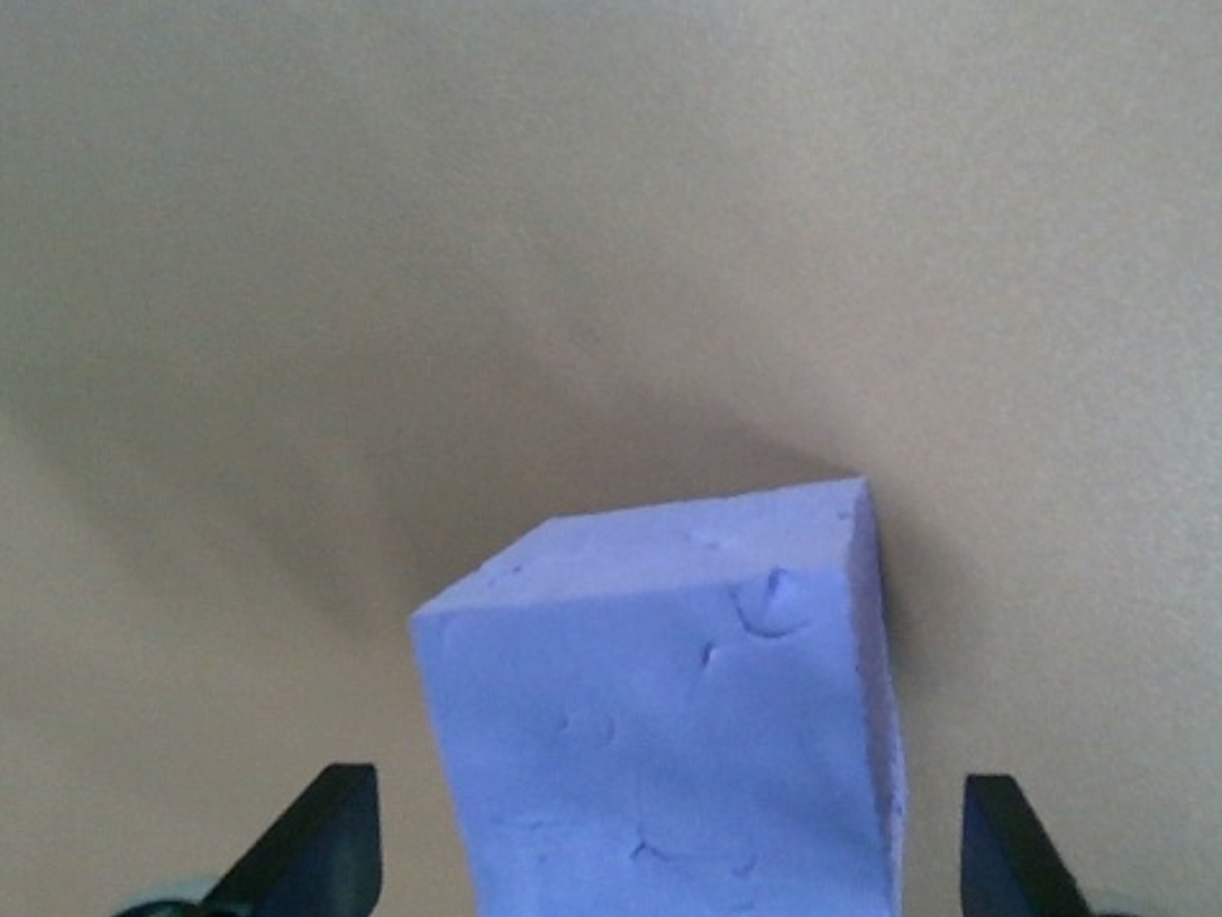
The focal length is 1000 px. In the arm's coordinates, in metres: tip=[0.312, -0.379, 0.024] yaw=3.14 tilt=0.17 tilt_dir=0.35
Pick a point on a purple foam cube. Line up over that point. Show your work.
Purple foam cube: pixel (664, 754)
Going straight down, the gripper lands at: (673, 824)
Error right in the picture: about 0.006 m
Error up in the picture: about 0.026 m
Picture right, in the arm's axes = (cos(yaw), sin(yaw)) = (cos(3.14), sin(3.14)) = (-1.000, 0.002)
Picture up, in the arm's axes = (-sin(yaw), cos(yaw)) = (-0.002, -1.000)
Move = error right * picture right + error up * picture up = 0.006 * (-1.000, 0.002) + 0.026 * (-0.002, -1.000) = (-0.006, -0.026) m
New position = tip + move = (0.312, -0.379) + (-0.006, -0.026) = (0.306, -0.405) m
Length of the move = sqrt((-0.006)^2 + (-0.026)^2) = 0.027 m
Lined up to begin with (within 0.02 m)? 0.027 >= 0.02, so no
